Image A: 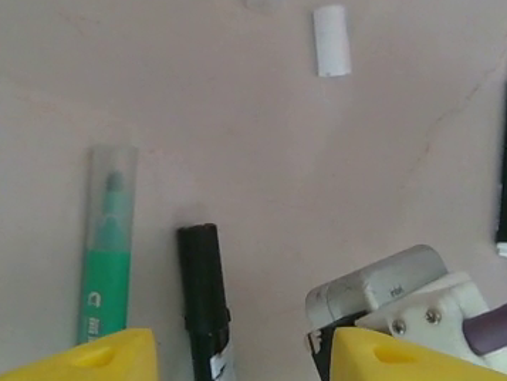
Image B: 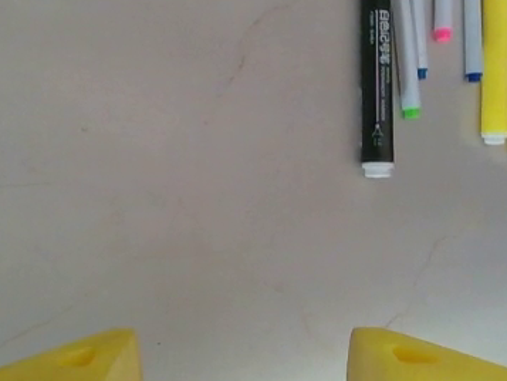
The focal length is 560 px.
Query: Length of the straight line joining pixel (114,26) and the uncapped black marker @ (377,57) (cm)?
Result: About 13.3 cm
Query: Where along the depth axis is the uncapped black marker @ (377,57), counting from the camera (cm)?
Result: About 26.8 cm
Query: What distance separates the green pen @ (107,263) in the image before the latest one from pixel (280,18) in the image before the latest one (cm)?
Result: About 13.2 cm
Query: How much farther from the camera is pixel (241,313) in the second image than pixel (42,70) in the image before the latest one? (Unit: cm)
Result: 5.0 cm
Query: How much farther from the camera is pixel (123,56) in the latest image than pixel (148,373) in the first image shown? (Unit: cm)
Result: 10.6 cm
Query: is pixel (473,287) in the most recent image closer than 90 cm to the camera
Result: Yes
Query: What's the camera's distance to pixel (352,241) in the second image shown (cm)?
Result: About 27.5 cm
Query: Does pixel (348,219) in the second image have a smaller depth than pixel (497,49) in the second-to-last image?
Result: Yes
